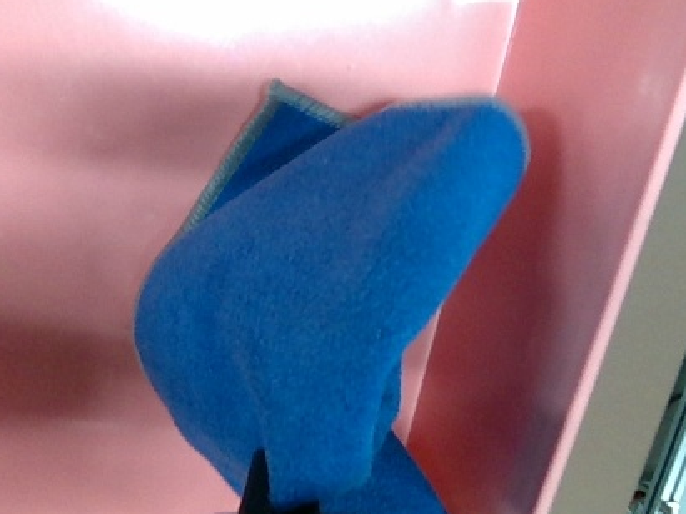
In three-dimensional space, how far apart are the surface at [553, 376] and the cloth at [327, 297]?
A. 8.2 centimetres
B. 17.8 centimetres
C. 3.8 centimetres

A

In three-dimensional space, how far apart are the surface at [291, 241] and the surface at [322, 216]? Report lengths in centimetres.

1.1 centimetres

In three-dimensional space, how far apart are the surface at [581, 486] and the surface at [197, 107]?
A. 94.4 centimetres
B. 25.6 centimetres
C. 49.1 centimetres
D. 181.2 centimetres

B

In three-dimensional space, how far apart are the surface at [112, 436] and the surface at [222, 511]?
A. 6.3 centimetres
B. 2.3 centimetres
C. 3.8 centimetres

A

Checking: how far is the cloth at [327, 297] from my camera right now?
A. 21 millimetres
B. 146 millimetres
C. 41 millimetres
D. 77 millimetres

B

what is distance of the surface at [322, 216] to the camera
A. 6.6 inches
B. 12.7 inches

A

